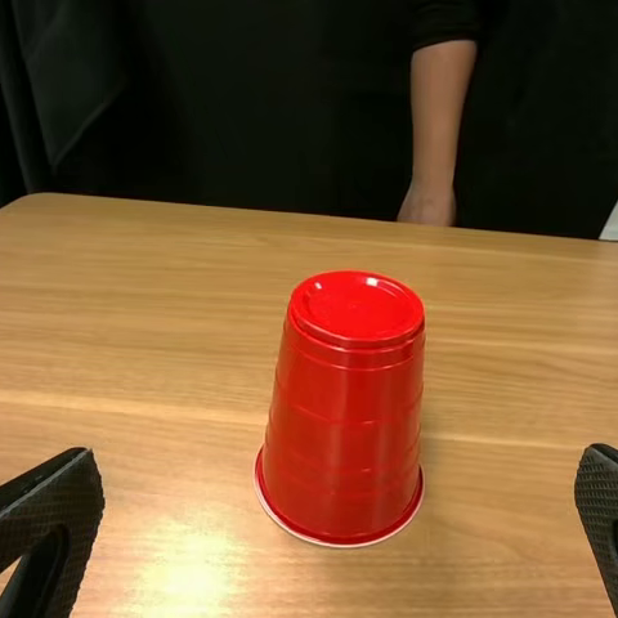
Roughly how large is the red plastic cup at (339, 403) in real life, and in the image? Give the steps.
True size ≈ 13.7 cm
Endpoints: (338, 546), (341, 272)
Size in pixels = √((341 - 338)² + (546 - 272)²) = 274 px
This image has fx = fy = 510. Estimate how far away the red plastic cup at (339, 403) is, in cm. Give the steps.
Distance = focal length × true size / size in pixels = 510 × 13.7 / 274 = 25.5 cm
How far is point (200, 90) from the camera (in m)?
0.67
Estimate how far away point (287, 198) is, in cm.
74.6
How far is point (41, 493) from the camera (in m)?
0.07
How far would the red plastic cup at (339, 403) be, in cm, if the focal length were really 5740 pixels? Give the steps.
Distance = focal length × true size / size in pixels = 5740 × 13.7 / 274 = 287.0 cm
